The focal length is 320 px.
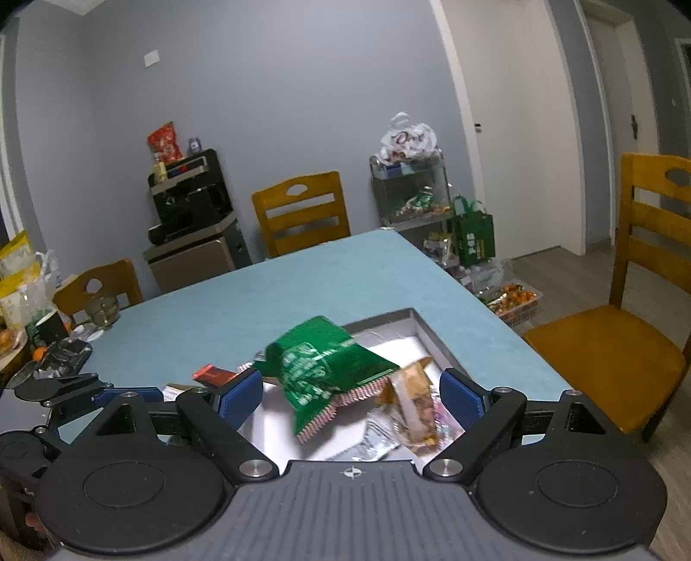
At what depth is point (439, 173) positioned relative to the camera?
4.937ft

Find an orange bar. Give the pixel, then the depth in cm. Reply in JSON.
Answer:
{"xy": [212, 374], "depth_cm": 37.3}

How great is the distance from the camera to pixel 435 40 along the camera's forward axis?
1.298 metres

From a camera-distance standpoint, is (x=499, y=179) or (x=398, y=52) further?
(x=499, y=179)

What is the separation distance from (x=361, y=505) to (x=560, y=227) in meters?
2.547

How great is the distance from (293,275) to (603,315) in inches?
34.87

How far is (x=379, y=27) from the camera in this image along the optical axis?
1.247m

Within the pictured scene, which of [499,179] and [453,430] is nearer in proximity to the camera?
[453,430]

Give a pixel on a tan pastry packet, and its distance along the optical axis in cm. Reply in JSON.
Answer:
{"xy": [415, 404], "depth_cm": 23.3}

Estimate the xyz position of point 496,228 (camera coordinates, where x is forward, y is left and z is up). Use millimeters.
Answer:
(1907, -925, 430)

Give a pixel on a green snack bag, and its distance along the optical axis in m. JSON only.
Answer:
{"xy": [322, 371], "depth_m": 0.257}

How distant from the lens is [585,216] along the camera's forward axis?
180.4 centimetres

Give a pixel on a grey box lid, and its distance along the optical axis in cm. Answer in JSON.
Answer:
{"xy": [426, 335], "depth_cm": 33.5}

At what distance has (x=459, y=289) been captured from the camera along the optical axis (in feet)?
1.487

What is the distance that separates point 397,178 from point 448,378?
1530 mm

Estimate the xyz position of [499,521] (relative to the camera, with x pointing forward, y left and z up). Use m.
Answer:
(0.036, -0.022, -0.034)

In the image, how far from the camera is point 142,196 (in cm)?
145.6

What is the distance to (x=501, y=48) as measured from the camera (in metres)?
1.405

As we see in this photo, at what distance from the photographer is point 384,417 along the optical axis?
0.780 feet

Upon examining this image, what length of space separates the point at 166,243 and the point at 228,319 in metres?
0.975

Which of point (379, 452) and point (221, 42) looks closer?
point (379, 452)
